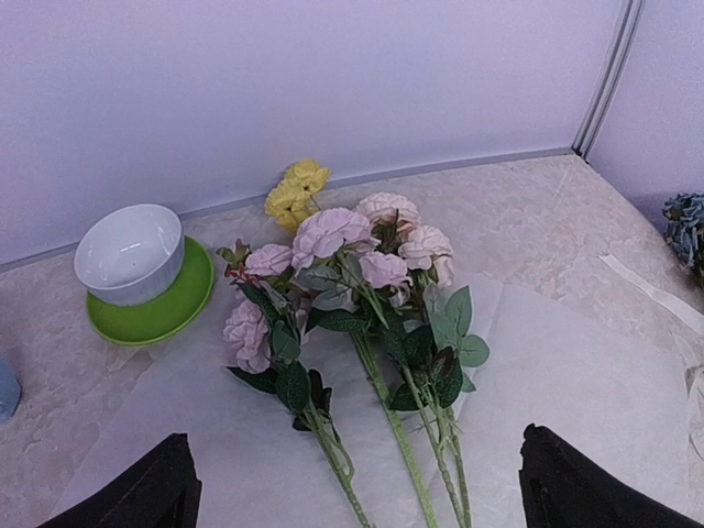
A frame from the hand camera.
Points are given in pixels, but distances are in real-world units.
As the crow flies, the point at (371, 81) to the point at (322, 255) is 279 mm.
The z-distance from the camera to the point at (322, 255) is 310 mm.
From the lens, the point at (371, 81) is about 463 mm away.
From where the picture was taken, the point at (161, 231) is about 380 mm away.
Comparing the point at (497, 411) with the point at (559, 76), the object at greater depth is the point at (559, 76).
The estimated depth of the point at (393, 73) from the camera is 464 mm.
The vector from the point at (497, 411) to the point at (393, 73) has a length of 417 mm.
